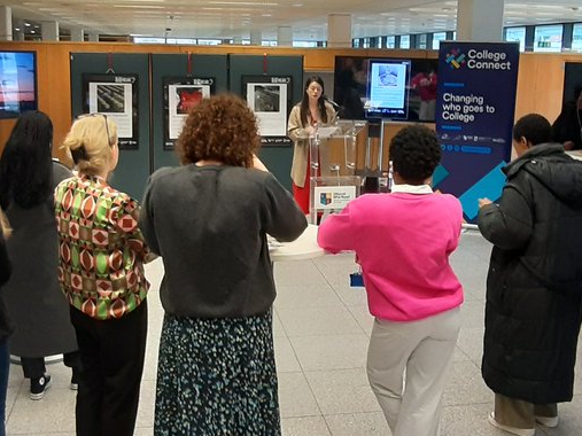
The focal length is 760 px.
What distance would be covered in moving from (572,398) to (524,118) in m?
1.52

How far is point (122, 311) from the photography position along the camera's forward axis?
9.26 feet

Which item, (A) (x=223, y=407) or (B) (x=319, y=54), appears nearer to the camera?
(A) (x=223, y=407)

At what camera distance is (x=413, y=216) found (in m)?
2.91

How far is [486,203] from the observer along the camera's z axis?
3.59 meters

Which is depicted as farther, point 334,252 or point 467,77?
point 467,77

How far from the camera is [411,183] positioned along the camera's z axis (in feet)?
9.79

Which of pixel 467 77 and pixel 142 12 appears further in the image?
pixel 142 12

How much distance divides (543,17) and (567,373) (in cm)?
1296

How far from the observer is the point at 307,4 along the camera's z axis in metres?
12.8

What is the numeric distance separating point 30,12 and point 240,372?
50.6 ft

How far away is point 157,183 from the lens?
2506mm

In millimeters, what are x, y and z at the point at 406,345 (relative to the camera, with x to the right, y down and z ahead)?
(460, 507, 3026)

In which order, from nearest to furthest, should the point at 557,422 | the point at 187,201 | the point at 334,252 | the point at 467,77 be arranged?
the point at 187,201 < the point at 334,252 < the point at 557,422 < the point at 467,77

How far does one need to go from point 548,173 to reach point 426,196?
80cm

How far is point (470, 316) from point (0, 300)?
3.83 metres

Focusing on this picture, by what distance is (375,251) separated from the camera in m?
2.95

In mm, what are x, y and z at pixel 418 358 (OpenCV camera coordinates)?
(512, 564, 3065)

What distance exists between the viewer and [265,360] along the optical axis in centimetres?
264

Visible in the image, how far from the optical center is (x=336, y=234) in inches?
118

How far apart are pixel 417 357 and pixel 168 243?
118 centimetres

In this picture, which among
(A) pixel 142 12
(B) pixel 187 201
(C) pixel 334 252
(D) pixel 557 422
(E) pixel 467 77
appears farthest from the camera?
(A) pixel 142 12

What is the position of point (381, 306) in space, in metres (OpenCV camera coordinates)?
(0.36, 0.35, 3.00)
